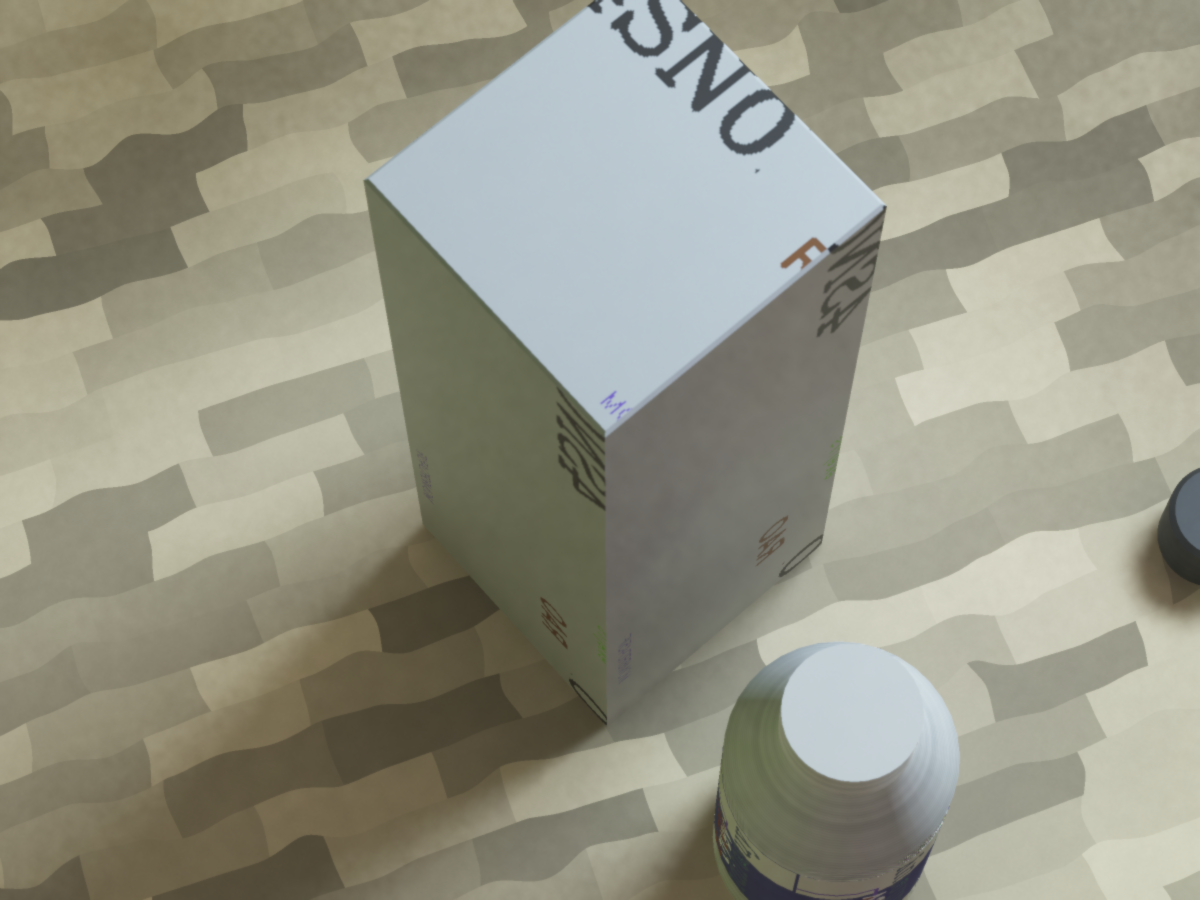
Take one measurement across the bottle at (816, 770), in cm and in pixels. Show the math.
Physical span ≈ 5.2 cm
Endpoints: (720, 770), (958, 770)
Span in the image = 958 - 720 = 238 px
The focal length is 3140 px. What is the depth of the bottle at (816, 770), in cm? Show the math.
Distance from the camera = focal length · physical span / span in the image = 3140 · 5.2 / 238 = 68.6 cm
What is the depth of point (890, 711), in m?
0.660
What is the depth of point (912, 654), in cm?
78.2
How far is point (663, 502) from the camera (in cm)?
65.1
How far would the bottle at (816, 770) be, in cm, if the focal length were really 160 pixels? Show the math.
Distance from the camera = focal length · physical span / span in the image = 160 · 5.2 / 238 = 3.5 cm
